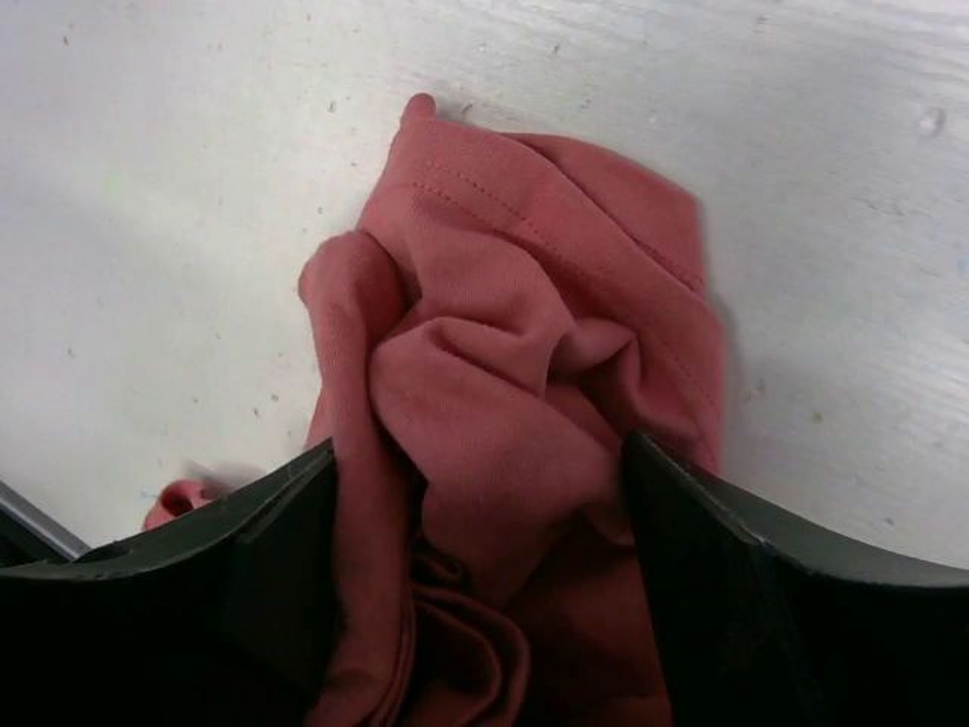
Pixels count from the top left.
Q: Point to the shirt, then give the depth in centimeters.
A: (x=514, y=377), 12.4 cm
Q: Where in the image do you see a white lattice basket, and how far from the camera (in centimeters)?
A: I don't see a white lattice basket.
